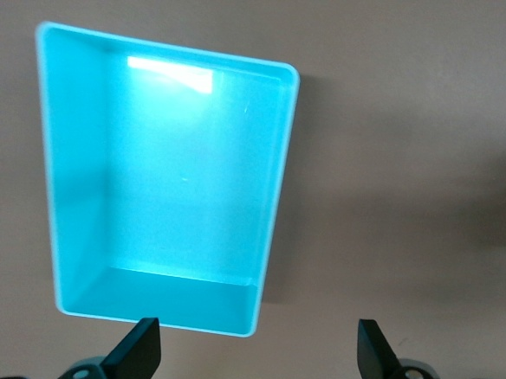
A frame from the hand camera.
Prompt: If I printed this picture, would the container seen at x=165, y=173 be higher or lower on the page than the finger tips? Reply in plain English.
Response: In the picture, the container seen at x=165, y=173 appears higher than the finger tips.

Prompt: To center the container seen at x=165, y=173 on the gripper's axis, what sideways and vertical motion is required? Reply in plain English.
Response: Move 6 inches to the left and 3 inches up.

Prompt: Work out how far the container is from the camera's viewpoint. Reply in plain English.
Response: Looks like 18 inches.

